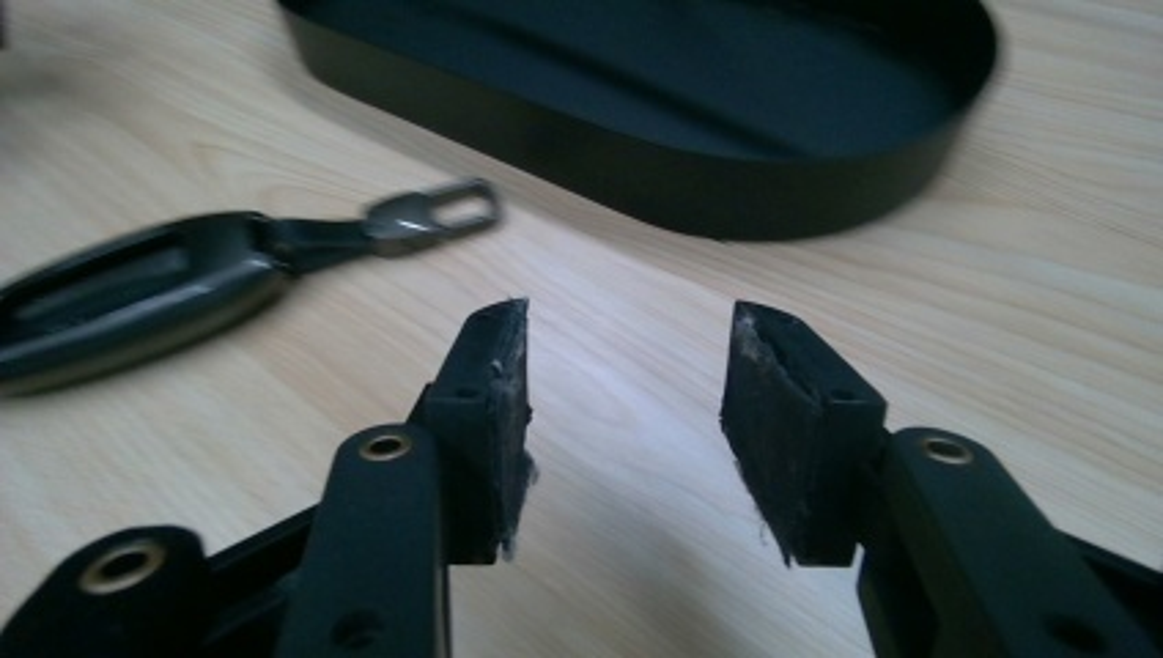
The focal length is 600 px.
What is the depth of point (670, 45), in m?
0.245
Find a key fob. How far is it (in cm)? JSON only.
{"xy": [130, 311], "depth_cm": 15.5}
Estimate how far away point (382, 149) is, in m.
0.217
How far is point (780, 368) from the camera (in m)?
0.082
